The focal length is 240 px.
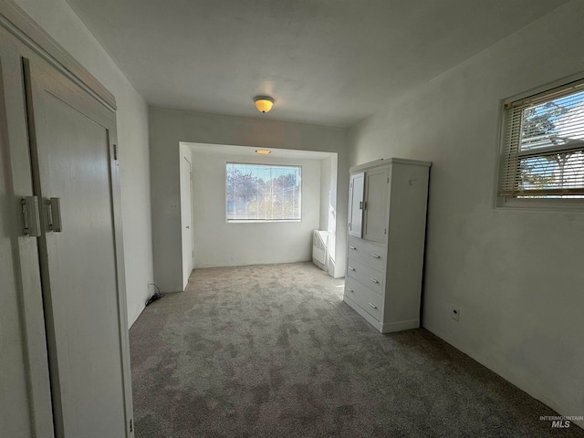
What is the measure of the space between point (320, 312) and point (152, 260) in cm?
242

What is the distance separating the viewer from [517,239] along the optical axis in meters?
1.83

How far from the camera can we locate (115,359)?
1047mm

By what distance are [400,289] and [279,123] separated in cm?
288

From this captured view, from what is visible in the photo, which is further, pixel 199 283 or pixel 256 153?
pixel 256 153

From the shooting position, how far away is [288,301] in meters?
3.29

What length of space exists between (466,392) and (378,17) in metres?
2.74

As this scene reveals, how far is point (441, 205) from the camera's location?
248cm

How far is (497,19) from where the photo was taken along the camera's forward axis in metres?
1.69

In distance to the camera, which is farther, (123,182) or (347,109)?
(347,109)

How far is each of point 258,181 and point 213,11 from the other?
343 centimetres

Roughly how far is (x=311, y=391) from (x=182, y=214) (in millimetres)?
2871

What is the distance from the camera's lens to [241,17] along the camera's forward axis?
1.71m

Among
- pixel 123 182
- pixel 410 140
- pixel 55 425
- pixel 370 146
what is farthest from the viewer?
pixel 370 146

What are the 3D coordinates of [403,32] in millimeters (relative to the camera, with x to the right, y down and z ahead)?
(836, -1396, 1823)

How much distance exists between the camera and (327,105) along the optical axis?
3.21 metres

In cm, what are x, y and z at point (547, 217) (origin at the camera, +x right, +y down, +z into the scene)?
(174, -1, 166)

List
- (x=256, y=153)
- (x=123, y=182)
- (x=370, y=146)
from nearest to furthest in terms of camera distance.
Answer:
(x=123, y=182) < (x=370, y=146) < (x=256, y=153)

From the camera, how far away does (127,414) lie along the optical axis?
1.17 meters

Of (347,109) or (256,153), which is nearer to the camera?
(347,109)

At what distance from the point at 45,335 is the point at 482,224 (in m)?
2.70

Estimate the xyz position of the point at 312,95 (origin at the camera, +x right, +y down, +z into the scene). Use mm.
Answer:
(245, -1474, 2904)

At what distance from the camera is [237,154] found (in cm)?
477
